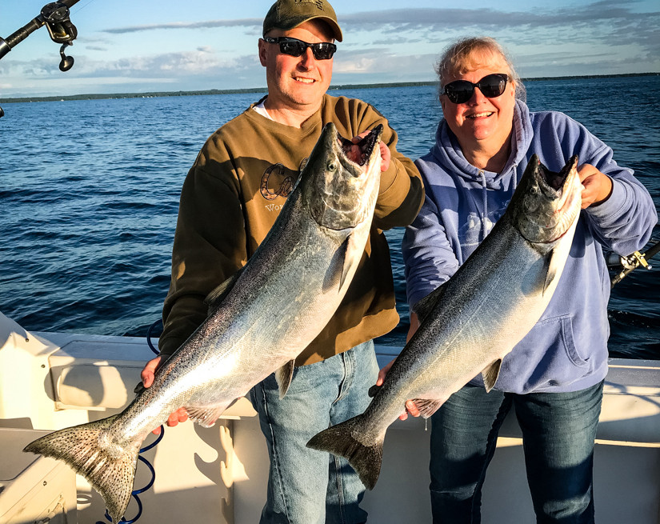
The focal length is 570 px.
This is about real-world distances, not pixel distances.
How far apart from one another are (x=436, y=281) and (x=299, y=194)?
1064 mm

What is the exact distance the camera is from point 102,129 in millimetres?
63562

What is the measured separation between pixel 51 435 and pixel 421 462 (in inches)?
101

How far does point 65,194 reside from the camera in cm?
2497

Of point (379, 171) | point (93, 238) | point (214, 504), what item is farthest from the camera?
point (93, 238)

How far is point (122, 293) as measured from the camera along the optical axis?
1320 cm

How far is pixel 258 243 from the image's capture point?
316 centimetres

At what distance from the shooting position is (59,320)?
12156 mm

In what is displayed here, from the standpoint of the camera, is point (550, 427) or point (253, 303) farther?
point (550, 427)

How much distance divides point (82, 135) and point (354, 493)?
5899cm

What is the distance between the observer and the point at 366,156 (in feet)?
7.82

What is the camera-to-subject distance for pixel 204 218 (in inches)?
124

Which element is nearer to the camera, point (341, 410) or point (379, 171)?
point (379, 171)

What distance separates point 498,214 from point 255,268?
59.0 inches

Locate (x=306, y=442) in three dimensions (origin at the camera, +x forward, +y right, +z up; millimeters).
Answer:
(3305, -140, -1054)

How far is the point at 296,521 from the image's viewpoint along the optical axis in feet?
11.1

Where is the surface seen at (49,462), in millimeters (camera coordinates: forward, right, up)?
(3389, -1678, -1195)

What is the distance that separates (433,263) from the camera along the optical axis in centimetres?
322

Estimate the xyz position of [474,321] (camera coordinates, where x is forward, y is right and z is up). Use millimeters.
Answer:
(2689, 683, -281)

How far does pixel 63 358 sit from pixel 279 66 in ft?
9.38

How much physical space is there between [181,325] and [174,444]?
70.8 inches

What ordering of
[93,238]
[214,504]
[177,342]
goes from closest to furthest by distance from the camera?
[177,342] → [214,504] → [93,238]
